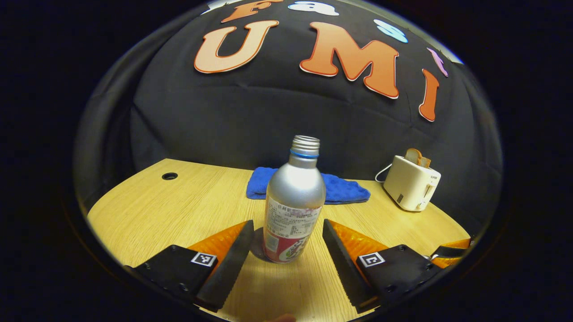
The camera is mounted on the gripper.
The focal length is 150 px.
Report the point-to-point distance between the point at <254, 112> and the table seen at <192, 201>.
Approximately 32.5 cm
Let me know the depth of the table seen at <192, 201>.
Approximately 27.6 cm
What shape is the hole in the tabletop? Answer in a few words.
Round
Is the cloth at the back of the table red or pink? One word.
Blue
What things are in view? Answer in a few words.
Bottle, cloth, toaster, table, wall letters, gripper
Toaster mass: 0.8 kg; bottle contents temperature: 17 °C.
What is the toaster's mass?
The toaster's mass is 0.8 kg.
